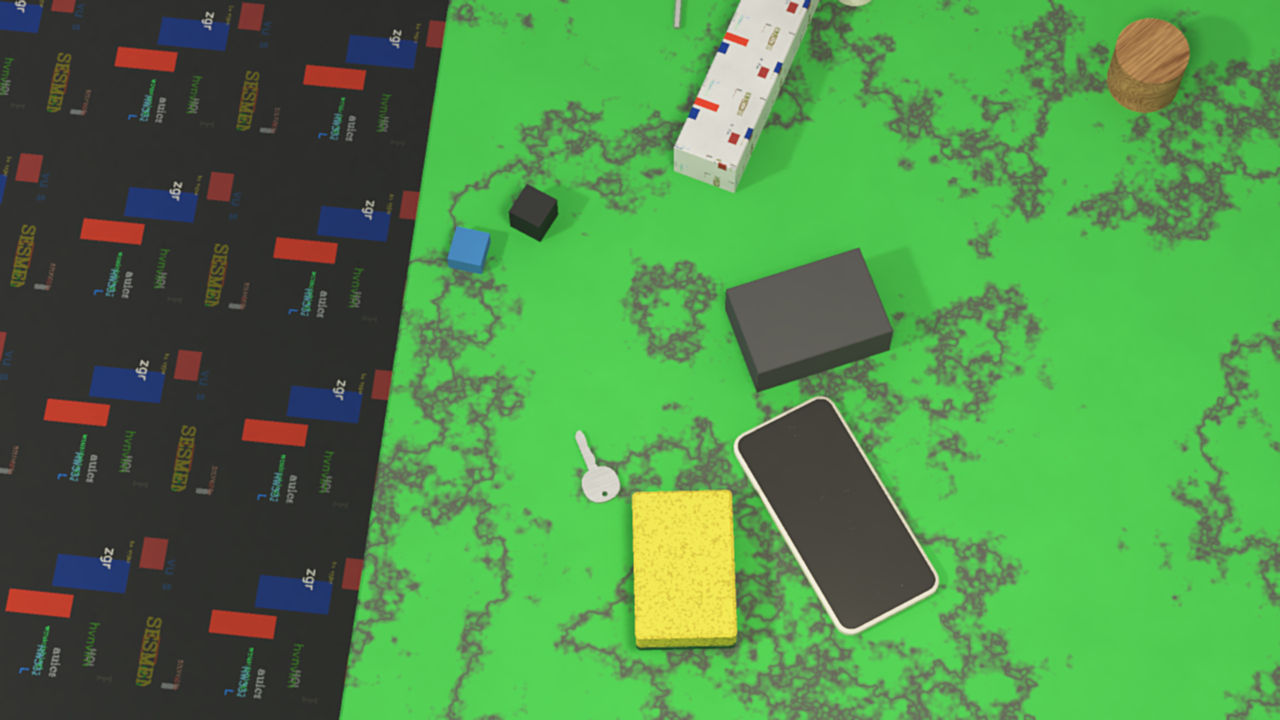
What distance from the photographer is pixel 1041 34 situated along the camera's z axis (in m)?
2.053

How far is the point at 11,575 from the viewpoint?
8.674ft

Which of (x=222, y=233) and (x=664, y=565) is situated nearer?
(x=664, y=565)

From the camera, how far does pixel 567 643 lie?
1.887 m

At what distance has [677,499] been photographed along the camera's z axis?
1.893 m

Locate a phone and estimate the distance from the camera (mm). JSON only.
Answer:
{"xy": [836, 516], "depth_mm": 1910}

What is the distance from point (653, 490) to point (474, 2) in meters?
0.386

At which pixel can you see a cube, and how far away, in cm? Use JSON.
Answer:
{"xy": [533, 212], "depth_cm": 197.6}

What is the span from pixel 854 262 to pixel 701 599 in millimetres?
254

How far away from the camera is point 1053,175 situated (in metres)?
2.012

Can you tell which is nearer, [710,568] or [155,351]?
[710,568]

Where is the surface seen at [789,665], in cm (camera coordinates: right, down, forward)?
(9.6, 19.6, 188.1)

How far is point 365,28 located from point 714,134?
0.943 metres

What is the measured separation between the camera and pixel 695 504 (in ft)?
6.208

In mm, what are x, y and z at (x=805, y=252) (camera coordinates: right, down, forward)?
(112, -73, 1991)

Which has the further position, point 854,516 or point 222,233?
point 222,233

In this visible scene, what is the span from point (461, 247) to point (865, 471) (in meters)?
0.311

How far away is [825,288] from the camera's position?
194.2 centimetres

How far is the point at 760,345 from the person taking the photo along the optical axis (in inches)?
75.86
